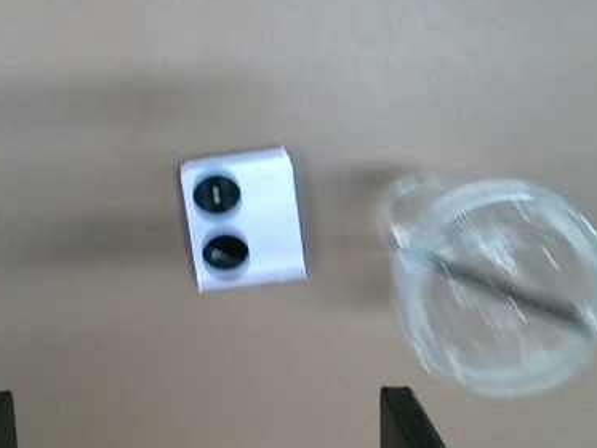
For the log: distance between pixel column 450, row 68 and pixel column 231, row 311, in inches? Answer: about 8.7 in
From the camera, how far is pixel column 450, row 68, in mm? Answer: about 404 mm
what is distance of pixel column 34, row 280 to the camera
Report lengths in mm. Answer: about 423 mm
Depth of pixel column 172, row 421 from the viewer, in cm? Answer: about 45.5 cm
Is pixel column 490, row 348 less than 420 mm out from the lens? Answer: yes
